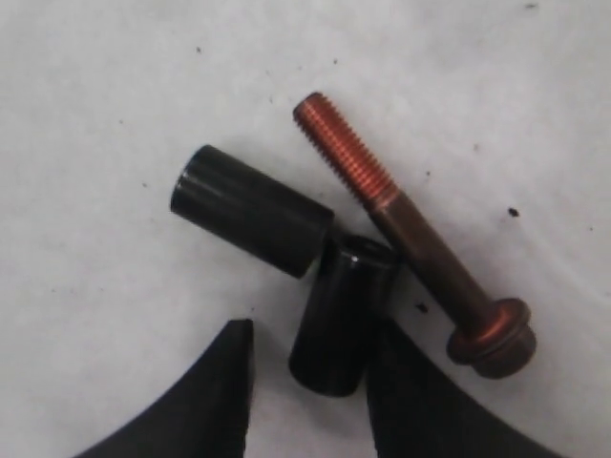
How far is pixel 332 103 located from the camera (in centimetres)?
11.1

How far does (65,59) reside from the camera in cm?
11.6

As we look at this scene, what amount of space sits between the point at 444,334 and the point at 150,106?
9.5cm

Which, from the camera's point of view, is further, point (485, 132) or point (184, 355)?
point (184, 355)

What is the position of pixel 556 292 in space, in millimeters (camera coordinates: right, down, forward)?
(61, 21, 116)

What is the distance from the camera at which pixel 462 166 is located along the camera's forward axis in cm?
11.1

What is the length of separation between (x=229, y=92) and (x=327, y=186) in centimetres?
3.3

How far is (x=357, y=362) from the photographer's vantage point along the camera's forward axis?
4.31 inches

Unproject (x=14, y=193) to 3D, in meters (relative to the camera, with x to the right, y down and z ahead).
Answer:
(-0.079, -0.004, 0.127)

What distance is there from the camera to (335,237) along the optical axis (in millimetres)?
110

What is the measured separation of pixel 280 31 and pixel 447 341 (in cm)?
8.8

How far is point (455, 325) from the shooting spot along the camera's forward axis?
0.111 meters

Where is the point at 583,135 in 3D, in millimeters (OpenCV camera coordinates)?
(62, -16, 106)

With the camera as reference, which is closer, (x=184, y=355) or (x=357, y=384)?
(x=357, y=384)

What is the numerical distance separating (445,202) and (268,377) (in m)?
0.069

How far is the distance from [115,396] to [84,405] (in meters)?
0.011

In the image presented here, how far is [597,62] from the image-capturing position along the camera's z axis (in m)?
0.102

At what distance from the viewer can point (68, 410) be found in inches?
5.62

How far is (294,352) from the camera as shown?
0.376 feet

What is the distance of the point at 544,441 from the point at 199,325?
0.099 metres
